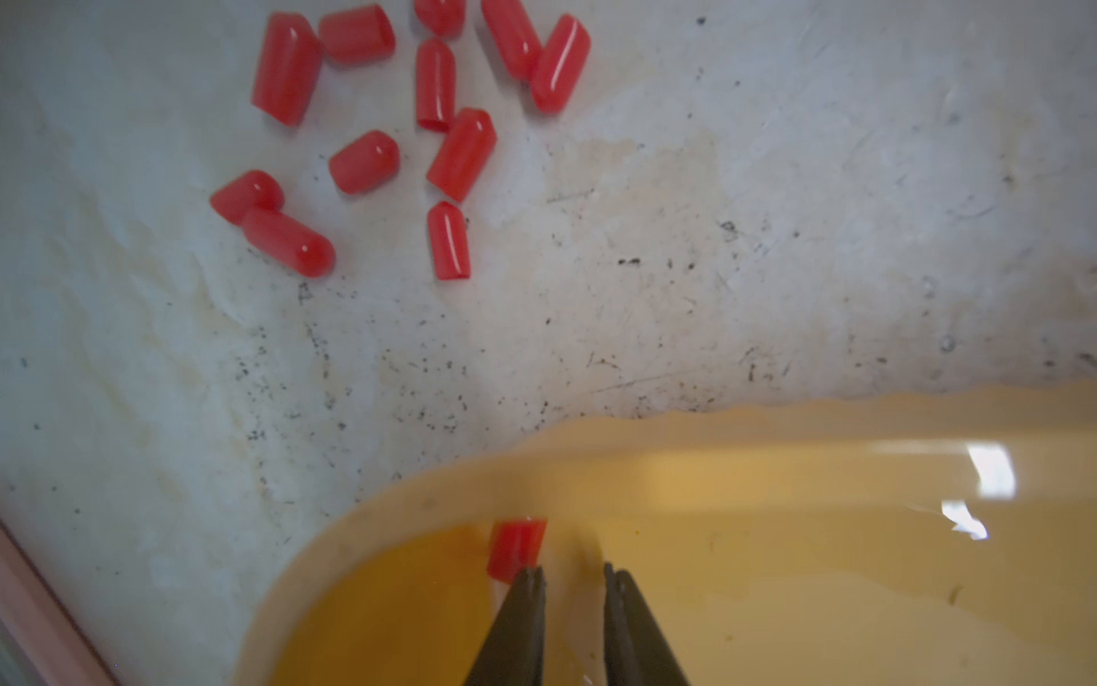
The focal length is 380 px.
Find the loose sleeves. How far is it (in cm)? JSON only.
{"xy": [460, 155], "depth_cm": 9.1}
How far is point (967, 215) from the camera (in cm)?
8.0
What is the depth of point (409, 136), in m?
0.10
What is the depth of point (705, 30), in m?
0.09
